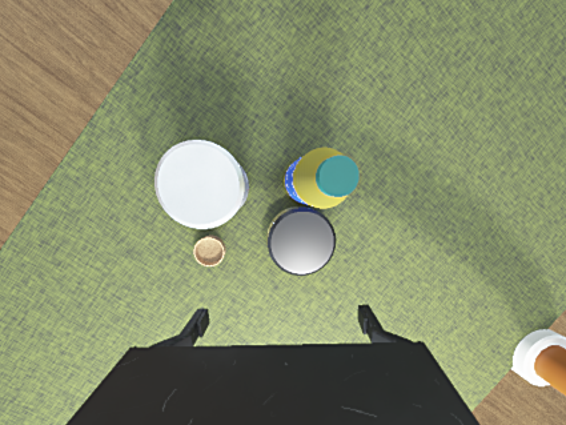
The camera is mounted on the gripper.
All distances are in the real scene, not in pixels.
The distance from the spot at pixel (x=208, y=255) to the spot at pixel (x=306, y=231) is 13.1 centimeters.
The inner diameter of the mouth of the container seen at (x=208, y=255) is 3.4 centimeters.
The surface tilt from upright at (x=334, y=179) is 90°.
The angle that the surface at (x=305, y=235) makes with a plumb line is 90°.
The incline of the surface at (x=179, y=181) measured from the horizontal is 0°.
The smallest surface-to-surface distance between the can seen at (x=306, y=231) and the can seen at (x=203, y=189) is 4.2 centimeters.
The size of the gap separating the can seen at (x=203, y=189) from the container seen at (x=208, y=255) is 2.6 centimeters.
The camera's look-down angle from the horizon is 83°.
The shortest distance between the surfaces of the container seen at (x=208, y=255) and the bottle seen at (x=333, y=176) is 10.4 centimeters.
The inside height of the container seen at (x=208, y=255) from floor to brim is 1.4 centimeters.
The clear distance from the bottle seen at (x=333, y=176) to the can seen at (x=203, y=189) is 4.4 centimeters.
